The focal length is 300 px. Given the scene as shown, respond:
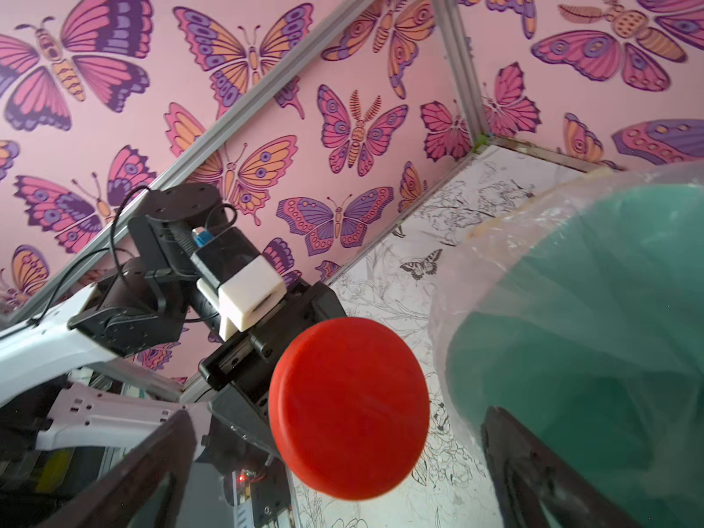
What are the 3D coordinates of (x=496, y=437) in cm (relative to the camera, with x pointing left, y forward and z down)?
(-4.3, 9.2, 4.8)

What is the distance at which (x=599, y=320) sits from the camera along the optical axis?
0.258m

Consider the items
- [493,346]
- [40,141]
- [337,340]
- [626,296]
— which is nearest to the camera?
[337,340]

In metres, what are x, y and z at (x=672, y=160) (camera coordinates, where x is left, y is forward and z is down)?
(-0.470, 0.459, -0.142)

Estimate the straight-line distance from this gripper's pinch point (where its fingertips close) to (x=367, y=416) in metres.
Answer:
0.021

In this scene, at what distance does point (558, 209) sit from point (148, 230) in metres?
0.311

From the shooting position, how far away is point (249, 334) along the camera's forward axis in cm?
21.8

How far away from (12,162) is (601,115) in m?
0.967

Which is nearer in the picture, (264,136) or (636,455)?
(636,455)

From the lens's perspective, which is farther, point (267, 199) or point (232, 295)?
point (267, 199)

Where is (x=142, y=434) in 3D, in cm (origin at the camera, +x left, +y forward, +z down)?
(28.7, 39.4, 21.7)

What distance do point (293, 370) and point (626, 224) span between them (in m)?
0.259

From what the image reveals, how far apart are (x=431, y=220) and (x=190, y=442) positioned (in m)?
0.640

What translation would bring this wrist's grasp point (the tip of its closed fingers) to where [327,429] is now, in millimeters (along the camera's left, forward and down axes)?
(5, 11, 6)

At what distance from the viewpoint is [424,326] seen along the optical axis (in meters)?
0.538

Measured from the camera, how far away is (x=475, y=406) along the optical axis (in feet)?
0.672

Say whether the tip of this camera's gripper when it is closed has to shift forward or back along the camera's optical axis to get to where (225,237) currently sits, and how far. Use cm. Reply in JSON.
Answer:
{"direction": "forward", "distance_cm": 6.9}

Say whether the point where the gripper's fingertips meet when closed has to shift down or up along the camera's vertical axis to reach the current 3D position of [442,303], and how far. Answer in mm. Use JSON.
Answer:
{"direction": "up", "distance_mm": 21}

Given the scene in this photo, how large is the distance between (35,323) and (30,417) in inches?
5.91

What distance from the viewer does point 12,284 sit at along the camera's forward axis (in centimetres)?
53.7

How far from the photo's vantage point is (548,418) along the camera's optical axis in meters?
0.366

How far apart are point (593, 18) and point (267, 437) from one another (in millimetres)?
612

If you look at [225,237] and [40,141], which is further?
[40,141]

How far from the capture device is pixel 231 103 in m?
0.536

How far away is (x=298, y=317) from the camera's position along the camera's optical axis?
9.05 inches

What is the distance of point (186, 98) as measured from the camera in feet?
1.659

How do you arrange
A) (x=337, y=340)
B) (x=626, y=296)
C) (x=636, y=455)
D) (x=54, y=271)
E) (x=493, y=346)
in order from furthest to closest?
(x=54, y=271)
(x=636, y=455)
(x=626, y=296)
(x=493, y=346)
(x=337, y=340)
